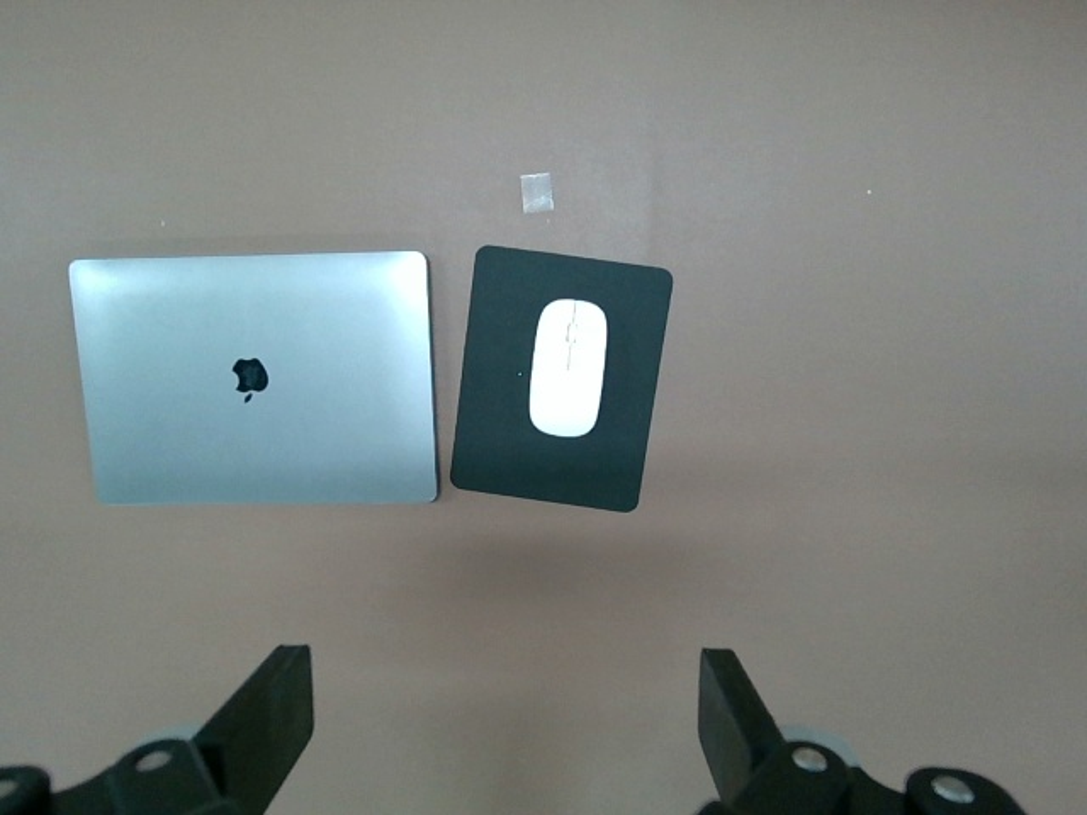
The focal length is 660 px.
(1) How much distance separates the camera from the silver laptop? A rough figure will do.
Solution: It's 55 cm away.
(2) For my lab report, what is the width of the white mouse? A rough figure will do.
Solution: Close to 6 cm.
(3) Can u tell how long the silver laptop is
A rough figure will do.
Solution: I'd guess 30 cm.
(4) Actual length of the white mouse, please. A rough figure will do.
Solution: Best guess, 11 cm.
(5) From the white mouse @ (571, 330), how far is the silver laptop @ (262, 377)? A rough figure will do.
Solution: My estimate is 26 cm.
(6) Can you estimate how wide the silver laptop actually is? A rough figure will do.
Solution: The silver laptop: about 21 cm.
